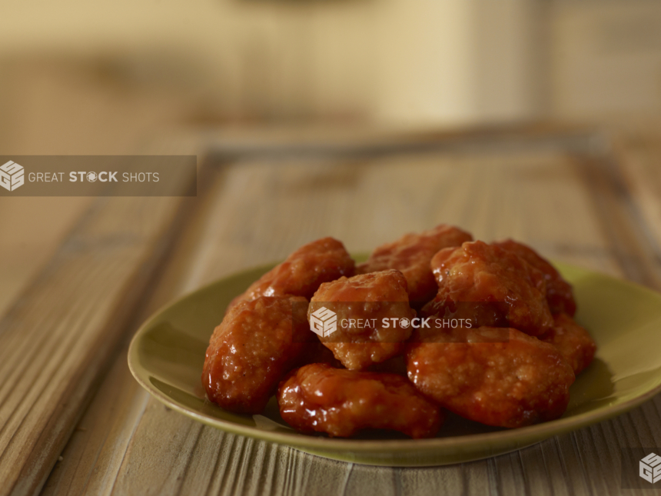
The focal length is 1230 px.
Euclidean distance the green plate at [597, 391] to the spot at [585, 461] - 3.4 cm
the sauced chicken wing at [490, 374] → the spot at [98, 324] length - 23.7 cm
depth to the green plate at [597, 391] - 50.7 cm
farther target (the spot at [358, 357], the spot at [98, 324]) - the spot at [98, 324]
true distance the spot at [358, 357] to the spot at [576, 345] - 9.9 cm
